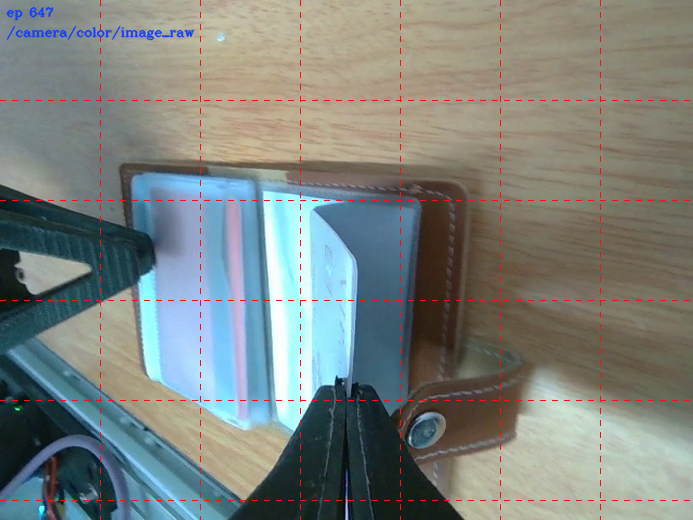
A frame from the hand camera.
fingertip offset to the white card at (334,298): 0.003 m left, 0.021 m up, 0.012 m forward.
